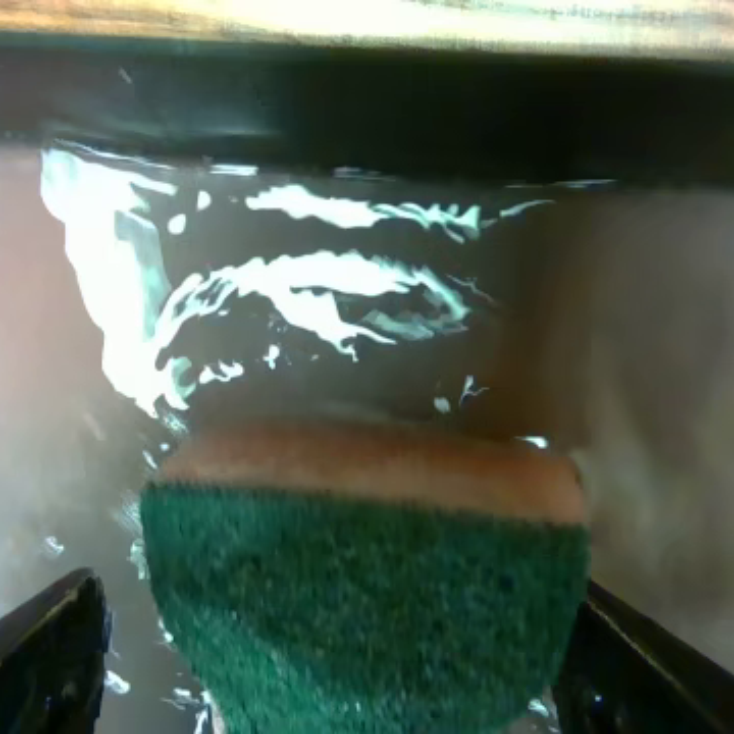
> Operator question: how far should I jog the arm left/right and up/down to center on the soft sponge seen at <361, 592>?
right: 0.2 inches; up: 0.5 inches
